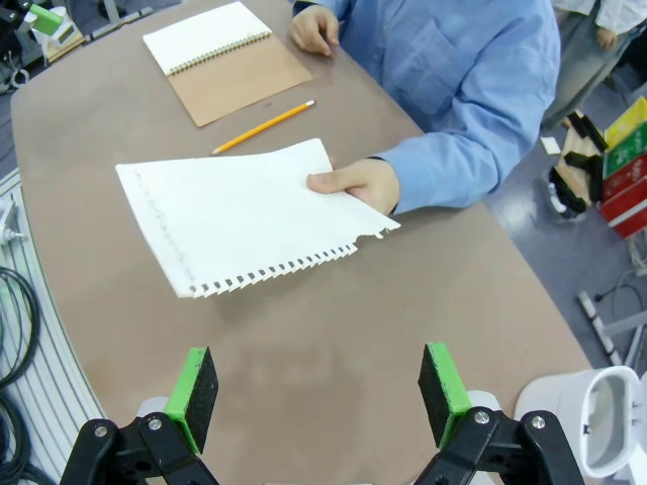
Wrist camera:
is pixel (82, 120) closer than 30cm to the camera no
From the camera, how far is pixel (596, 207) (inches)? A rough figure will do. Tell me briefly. The camera sees pixel (596, 207) at a depth of 69in.
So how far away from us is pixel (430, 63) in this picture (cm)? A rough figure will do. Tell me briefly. Pixel (430, 63) lies at roughly 50cm from the camera.
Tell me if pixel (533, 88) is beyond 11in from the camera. yes
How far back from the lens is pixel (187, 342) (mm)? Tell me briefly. Pixel (187, 342) is at a depth of 403mm.
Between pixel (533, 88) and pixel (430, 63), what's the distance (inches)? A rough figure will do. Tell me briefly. The estimated distance from pixel (430, 63) to pixel (533, 88) is 6in.
